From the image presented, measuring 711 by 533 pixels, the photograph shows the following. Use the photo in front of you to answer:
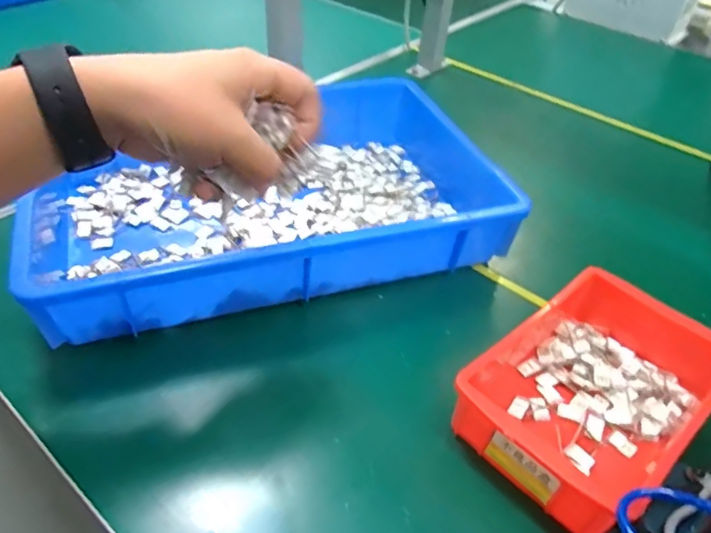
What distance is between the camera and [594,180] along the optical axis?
808 millimetres

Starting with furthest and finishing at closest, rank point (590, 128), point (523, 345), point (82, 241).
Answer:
point (590, 128) > point (82, 241) > point (523, 345)

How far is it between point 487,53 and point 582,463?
106.3 centimetres

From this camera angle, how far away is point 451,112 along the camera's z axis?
905 millimetres

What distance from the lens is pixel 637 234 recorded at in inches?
29.98

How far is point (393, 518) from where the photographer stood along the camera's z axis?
0.348 meters

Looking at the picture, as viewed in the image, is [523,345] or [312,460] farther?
[523,345]

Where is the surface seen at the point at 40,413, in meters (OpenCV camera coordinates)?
(-0.237, 0.111, 0.384)

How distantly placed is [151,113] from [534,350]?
0.345 meters

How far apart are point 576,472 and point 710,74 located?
99.8 centimetres

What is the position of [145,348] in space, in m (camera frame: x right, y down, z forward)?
(-0.176, 0.070, 0.435)

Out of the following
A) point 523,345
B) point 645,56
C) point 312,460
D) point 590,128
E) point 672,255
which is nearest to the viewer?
point 312,460

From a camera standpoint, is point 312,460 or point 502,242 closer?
point 312,460

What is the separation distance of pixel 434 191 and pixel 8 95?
44.5 centimetres

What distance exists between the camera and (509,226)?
51.3cm

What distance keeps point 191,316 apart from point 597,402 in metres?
0.341

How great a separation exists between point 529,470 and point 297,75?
298 mm

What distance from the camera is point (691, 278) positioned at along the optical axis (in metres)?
0.696

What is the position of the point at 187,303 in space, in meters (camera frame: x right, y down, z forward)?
(-0.141, 0.032, 0.438)

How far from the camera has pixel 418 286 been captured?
520mm

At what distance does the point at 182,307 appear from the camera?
43.9 cm

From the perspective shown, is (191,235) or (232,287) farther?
(191,235)

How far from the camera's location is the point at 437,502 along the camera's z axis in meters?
0.358
